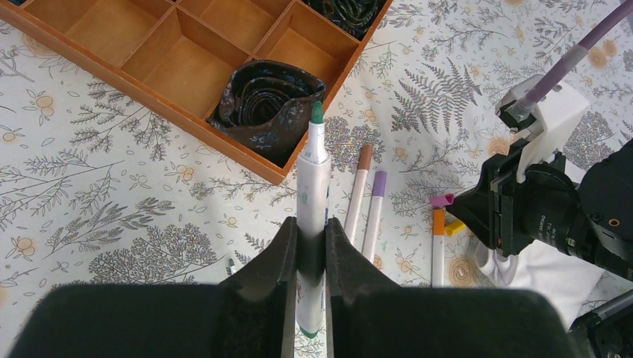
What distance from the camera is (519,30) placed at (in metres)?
0.48

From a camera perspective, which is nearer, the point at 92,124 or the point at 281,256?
the point at 281,256

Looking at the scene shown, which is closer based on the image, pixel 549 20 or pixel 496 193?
pixel 496 193

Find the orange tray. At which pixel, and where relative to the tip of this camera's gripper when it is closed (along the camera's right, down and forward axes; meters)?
(127, 89), offset (-0.176, -0.106, 0.150)

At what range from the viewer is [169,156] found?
12.57 inches

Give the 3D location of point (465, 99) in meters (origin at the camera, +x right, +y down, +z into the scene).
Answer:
(0.200, -0.111, 0.433)

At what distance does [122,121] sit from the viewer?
1.029 ft

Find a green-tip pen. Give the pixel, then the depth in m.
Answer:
(313, 175), 0.112 m

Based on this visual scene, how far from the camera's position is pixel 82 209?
29.1 centimetres

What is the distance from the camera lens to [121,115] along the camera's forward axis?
0.31 m

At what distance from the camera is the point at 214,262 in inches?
12.34

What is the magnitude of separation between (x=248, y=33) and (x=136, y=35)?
115mm

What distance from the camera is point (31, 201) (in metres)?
0.28

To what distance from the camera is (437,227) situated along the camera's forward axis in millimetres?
379

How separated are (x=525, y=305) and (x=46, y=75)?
405 millimetres

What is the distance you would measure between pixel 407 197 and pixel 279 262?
31.5cm

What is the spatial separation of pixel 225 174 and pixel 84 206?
0.13 meters

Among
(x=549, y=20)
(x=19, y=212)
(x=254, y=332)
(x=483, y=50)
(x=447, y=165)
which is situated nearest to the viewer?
(x=254, y=332)

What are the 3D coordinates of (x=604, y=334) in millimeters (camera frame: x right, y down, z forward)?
(370, 198, 412)
